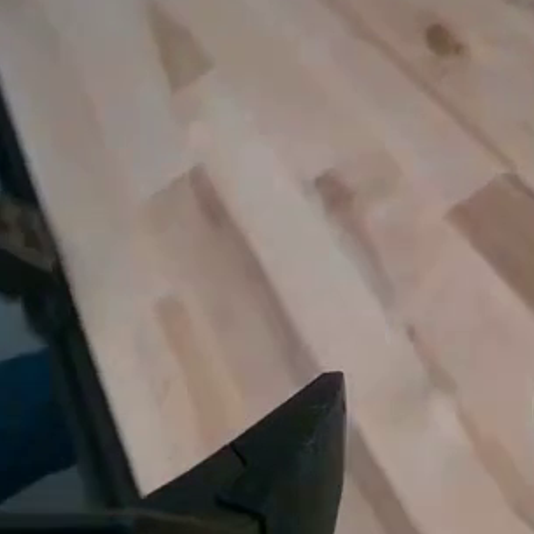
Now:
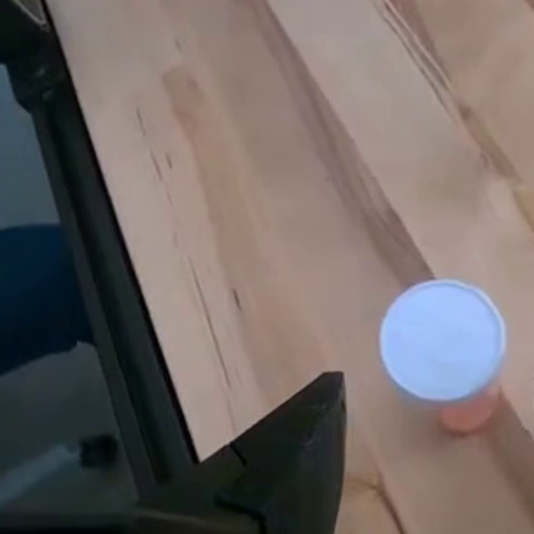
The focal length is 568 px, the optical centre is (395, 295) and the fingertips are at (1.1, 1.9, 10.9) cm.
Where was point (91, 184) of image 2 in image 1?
[94, 400]
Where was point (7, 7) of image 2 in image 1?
[24, 266]
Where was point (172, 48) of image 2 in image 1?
[162, 278]
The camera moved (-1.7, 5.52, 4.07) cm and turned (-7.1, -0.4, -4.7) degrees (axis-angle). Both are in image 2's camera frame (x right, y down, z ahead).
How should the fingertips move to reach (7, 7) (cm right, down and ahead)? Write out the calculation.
Match in image 1: (24, 266)
Lens distortion: small
With the camera's turn undone = (24, 266) rotated by (7.1, 0.4, 4.7) degrees = (30, 164)
Disparity in y = 164 − 7 = 157 px
Pixels from centre = 164 − 295 = -131 px
Depth = (focal length × move down − pixels from centre × move ahead) ÷ disparity = (568 × 5.52 − (-131) × 4.07) ÷ 157 = (3135.36 − (-533.17)) ÷ 157 = 3668.53 ÷ 157 = 23.4 cm
Right of the camera ≈ -16.2 cm
Down from the camera ≈ -12.0 cm
Offset = (right, down, depth) − fingertips = (-16.2, -12.0, 23.4) − (1.1, 1.9, 10.9) = (-17.3, -13.9, 12.5) cm
If I closed now, would that point be between the fingertips? no
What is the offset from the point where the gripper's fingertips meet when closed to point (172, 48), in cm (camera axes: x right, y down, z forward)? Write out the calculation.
Match in image 1: (162, 278)
Lens distortion: small
With the camera's turn undone = (162, 278) rotated by (7.1, 0.4, 4.7) degrees = (169, 188)
Disparity in y = 188 − 48 = 140 px
Pixels from centre = 188 − 295 = -107 px
Depth = (focal length × move down − pixels from centre × move ahead) ÷ disparity = (568 × 5.52 − (-107) × 4.07) ÷ 140 = (3135.36 − (-435.49)) ÷ 140 = 3570.85 ÷ 140 = 25.5 cm
Right of the camera ≈ -10.2 cm
Down from the camera ≈ -11.3 cm
Offset = (right, down, depth) − fingertips = (-10.2, -11.3, 25.5) − (1.1, 1.9, 10.9) = (-11.3, -13.2, 14.6) cm
If I closed now, would that point be between the fingertips? no
